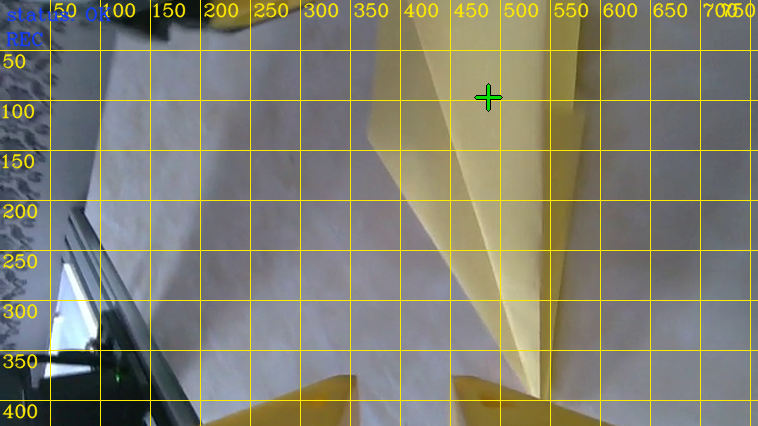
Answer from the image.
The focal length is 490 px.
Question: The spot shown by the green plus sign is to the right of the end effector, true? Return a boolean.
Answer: true

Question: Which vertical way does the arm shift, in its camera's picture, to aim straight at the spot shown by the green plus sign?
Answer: up

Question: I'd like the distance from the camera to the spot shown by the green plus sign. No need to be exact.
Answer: 17 cm

